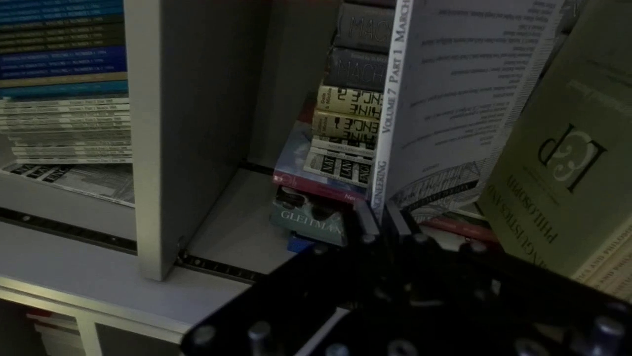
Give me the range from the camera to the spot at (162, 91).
Approximately 23.8 cm
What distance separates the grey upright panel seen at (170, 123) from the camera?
Approximately 26.4 cm
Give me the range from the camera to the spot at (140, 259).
Approximately 33.1 cm
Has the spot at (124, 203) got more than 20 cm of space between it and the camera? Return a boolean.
True
